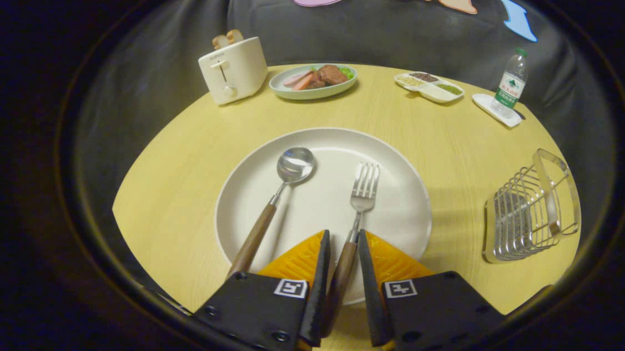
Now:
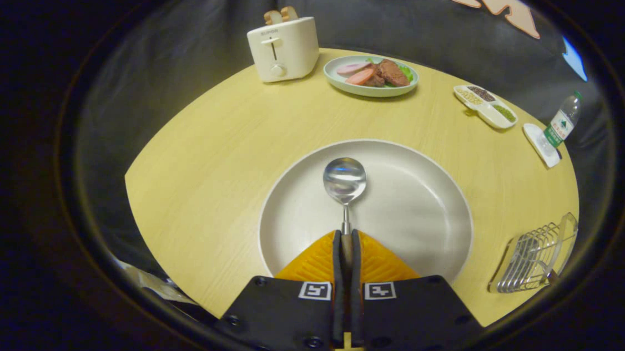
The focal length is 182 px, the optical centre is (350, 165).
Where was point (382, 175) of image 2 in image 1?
[329, 157]
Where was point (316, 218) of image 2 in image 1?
hidden
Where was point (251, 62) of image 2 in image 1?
[206, 89]
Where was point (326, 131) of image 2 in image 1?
[274, 134]
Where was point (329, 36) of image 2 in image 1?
[276, 54]
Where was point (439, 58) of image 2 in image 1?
[380, 54]
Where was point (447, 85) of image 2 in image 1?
[387, 76]
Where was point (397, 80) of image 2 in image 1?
[336, 80]
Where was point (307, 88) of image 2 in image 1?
[258, 103]
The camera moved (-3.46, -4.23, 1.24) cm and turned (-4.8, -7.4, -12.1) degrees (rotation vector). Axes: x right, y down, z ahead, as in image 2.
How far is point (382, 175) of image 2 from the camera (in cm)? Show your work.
Match in image 1: (329, 157)
Lens distortion: small
With the camera's turn undone = (329, 157) rotated by (4.8, 7.4, 12.1) degrees = (356, 140)
Parallax in y = 140 - 175 = -35 px
Pixels from centre = 140 - 165 = -25 px
Depth = (focal length * move down - pixels from centre * move ahead) / parallax = (182 * (-4.23) - (-25) * 1.24) / (-35) = (-769.86 - (-31)) / (-35) = -738.86 / (-35) = 21.1 cm
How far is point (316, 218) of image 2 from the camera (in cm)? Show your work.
Match in image 1: hidden, so can't triangulate
Depth by eye: about 18.0 cm
